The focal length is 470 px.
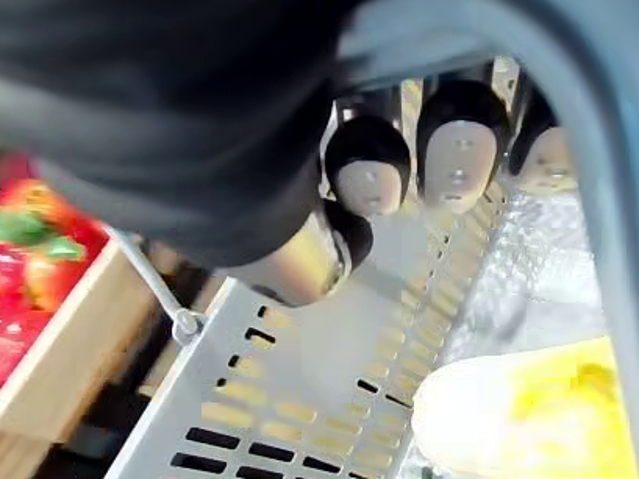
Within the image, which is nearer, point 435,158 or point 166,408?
point 435,158

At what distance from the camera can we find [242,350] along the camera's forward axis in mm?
257

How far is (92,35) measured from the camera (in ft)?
0.157

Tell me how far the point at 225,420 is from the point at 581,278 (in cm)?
25.9

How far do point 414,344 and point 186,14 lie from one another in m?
0.314

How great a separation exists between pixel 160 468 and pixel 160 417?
0.025 metres

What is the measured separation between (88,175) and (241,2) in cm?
3.2

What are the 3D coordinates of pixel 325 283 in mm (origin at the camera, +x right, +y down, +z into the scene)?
(2, 10, 112)

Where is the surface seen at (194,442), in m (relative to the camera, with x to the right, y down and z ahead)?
(-0.062, 0.103, 0.250)

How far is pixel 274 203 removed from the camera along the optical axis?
0.254ft

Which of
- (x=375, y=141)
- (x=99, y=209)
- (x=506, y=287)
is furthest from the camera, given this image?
(x=506, y=287)

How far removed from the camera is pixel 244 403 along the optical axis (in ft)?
0.857

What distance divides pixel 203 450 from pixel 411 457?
6.07 inches

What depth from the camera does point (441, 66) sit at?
61 millimetres

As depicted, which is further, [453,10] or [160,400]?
[160,400]

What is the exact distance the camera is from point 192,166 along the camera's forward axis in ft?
0.211

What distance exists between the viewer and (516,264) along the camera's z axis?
359 millimetres

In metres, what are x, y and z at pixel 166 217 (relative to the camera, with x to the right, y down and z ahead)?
(-0.023, -0.003, 0.074)

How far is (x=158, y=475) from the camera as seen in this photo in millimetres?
244

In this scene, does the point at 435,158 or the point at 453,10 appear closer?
the point at 453,10

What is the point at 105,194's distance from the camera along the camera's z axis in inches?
2.75

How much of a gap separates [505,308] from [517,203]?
0.267ft

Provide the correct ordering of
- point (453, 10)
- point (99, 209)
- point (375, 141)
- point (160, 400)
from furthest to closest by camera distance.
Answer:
point (160, 400)
point (375, 141)
point (99, 209)
point (453, 10)
